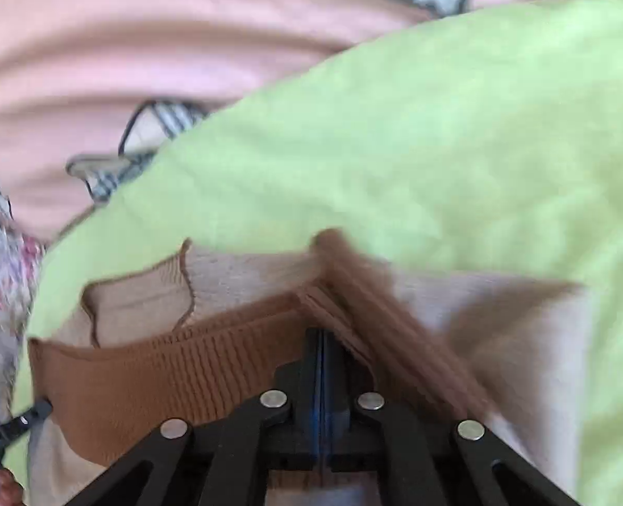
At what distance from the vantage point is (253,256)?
0.146 m

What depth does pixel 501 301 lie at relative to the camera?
0.086 meters

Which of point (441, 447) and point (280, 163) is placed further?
point (280, 163)

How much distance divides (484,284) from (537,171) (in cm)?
5.6

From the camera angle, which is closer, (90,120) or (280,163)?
(280,163)

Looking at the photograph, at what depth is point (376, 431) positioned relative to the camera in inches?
2.76

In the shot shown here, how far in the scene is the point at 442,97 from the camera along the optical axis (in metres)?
0.134

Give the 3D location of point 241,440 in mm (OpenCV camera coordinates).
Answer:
(-16, 43, 63)

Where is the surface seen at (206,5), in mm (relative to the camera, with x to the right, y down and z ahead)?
(-66, -153, 146)

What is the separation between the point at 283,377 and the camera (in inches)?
3.67

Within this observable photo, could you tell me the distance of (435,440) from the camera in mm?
64

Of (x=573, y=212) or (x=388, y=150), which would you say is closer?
(x=573, y=212)

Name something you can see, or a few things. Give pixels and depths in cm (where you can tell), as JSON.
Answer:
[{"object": "green cloth", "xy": [481, 146], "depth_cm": 11.9}, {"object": "band", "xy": [170, 380]}]

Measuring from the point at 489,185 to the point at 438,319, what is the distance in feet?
0.195

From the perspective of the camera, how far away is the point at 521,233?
10.0 centimetres

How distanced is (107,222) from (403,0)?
1.062 feet

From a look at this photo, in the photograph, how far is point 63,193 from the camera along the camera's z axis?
0.303 m

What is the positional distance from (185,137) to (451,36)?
7.90 inches
